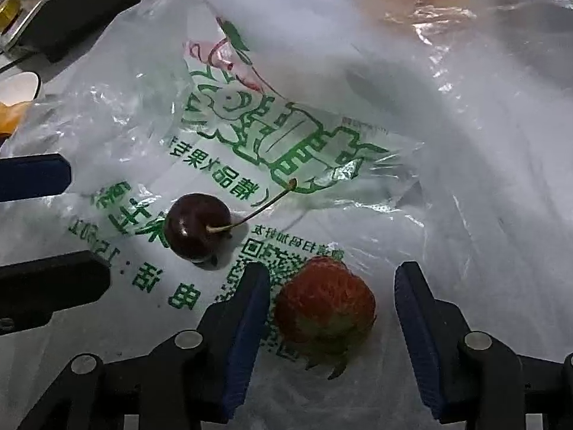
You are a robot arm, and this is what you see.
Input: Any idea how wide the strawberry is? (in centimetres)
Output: around 3.0cm
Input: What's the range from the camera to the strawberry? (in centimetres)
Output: around 10.1cm
